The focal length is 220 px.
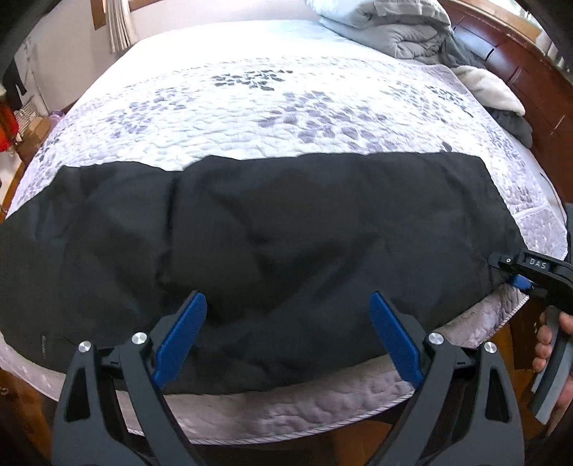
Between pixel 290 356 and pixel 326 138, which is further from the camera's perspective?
pixel 326 138

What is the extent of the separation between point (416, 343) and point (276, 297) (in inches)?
3.79

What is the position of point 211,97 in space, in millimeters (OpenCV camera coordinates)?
(-135, -249, 321)

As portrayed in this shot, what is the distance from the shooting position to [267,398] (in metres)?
0.138

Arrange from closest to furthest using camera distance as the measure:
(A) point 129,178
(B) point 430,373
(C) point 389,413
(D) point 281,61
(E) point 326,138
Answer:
1. (B) point 430,373
2. (C) point 389,413
3. (A) point 129,178
4. (E) point 326,138
5. (D) point 281,61

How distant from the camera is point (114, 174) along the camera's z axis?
169 mm

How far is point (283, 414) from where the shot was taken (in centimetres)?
13.3

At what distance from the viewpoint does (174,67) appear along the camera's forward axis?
1.466ft

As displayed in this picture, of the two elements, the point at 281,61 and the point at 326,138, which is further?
the point at 281,61

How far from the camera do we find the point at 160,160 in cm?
23.5

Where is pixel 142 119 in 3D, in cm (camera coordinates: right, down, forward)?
(-25.7, -20.8, 28.7)

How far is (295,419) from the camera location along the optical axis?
0.132m

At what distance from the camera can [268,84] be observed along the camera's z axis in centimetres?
35.1

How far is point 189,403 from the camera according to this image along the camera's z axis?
12.6 centimetres

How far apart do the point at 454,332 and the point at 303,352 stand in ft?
0.525

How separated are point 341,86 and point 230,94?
22.0cm

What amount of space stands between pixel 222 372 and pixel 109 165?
23.3 cm
